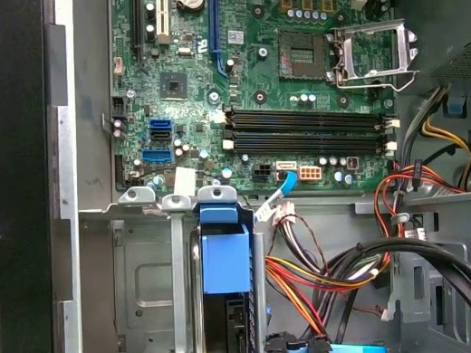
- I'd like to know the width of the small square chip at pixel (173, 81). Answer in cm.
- 2.1 centimeters
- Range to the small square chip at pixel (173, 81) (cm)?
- 29.5 centimeters
